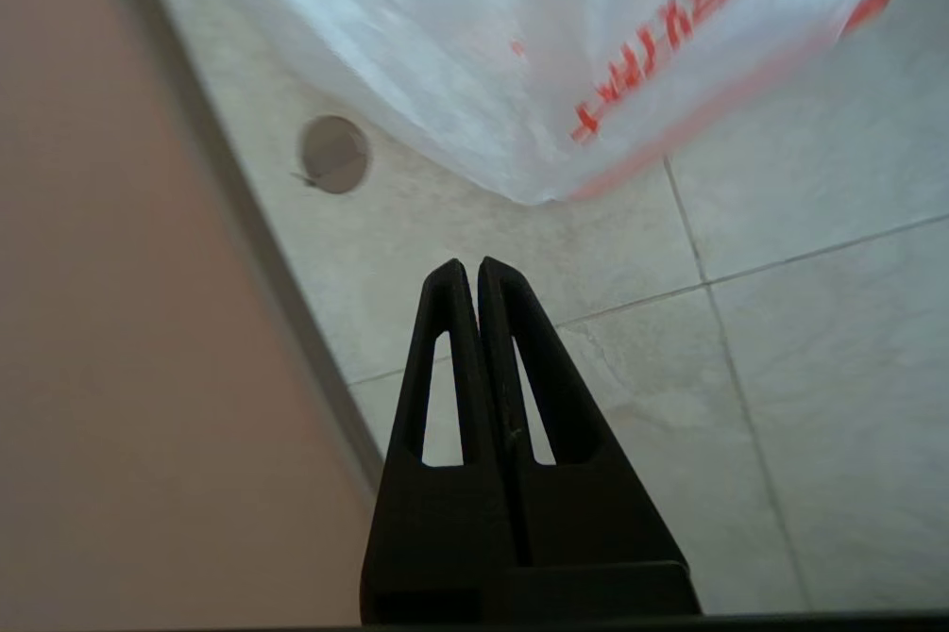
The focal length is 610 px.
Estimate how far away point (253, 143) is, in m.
0.49
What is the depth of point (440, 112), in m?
0.36
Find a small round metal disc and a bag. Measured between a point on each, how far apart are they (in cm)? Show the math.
Small round metal disc: at (331, 140), depth ~ 46.9 cm
Bag: at (541, 69), depth ~ 33.6 cm
Difference in the image plane ~ 13.5 cm
Depth difference = 46.9 - 33.6 = 13.3 cm
Total distance = sqrt(difference in the image plane**2 + depth difference**2) = sqrt(13.5**2 + 13.3**2) = 19.0 cm
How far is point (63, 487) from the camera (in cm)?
30.0
